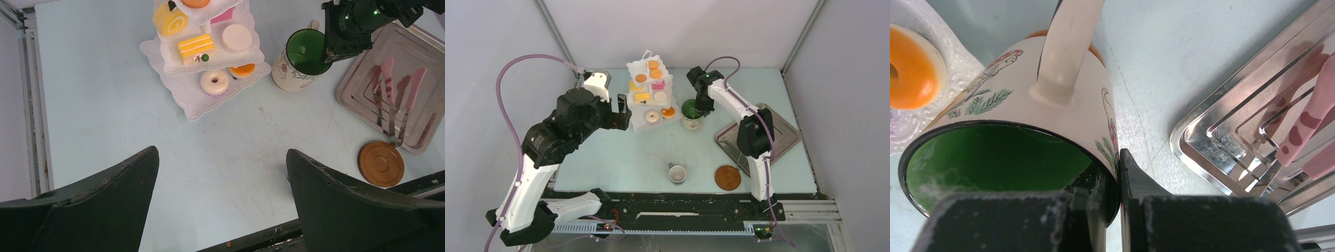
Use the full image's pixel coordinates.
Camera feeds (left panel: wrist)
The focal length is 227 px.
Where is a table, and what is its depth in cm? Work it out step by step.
Pixel: (221, 152)
Edge pixels: (48, 125), (369, 125)
Size in the image = 369 - 48 = 321 px
True size ≈ 78.0 cm
Distance from the camera = focal length * true size / size in the image = 227 * 78.0 / 321 = 55.2 cm
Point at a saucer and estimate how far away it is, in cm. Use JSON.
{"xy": [380, 163], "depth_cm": 54.2}
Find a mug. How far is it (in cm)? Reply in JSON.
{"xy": [299, 60], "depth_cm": 45.4}
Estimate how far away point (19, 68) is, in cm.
58.3
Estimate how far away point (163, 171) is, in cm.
51.1
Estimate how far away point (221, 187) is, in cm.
51.1
